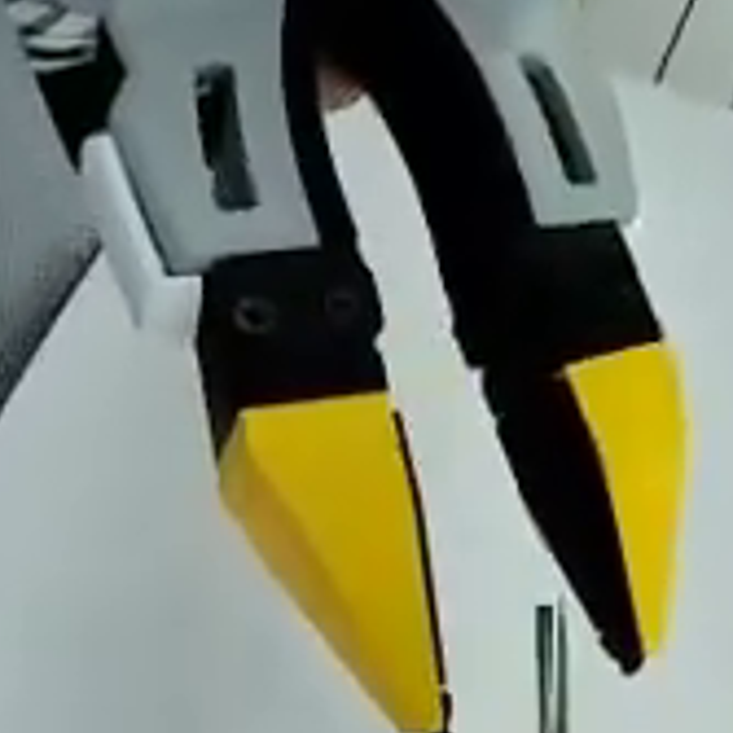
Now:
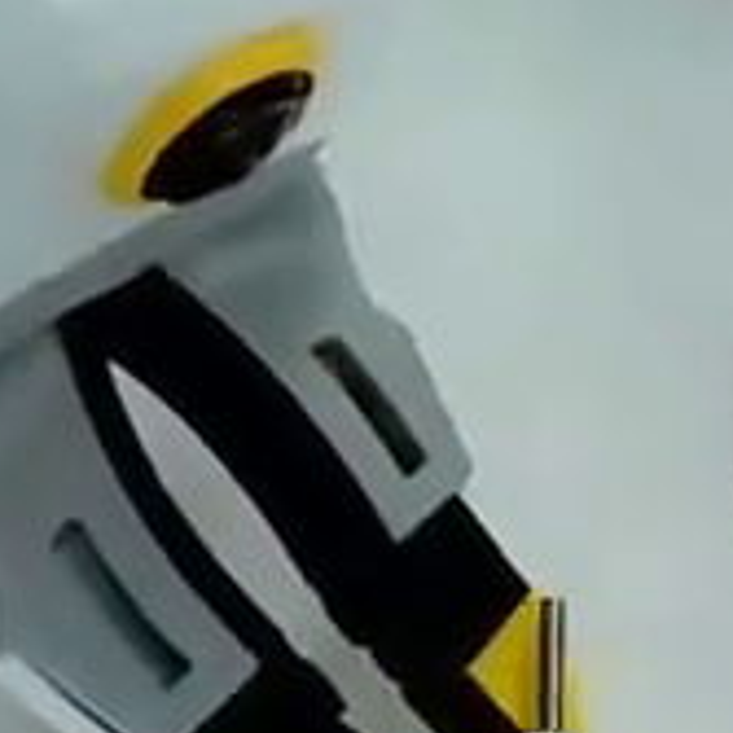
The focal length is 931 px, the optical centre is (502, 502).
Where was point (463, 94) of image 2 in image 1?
hidden
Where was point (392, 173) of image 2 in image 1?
hidden
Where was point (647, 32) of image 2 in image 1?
out of view
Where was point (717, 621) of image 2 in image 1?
out of view
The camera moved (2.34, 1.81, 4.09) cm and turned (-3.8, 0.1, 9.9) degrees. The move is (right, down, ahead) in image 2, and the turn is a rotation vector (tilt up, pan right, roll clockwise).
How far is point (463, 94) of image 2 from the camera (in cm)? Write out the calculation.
Same point in image 1: hidden, so can't triangulate
Depth by eye: about 33.5 cm
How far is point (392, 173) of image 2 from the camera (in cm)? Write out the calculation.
Same point in image 1: hidden, so can't triangulate
Depth by eye: about 29.9 cm
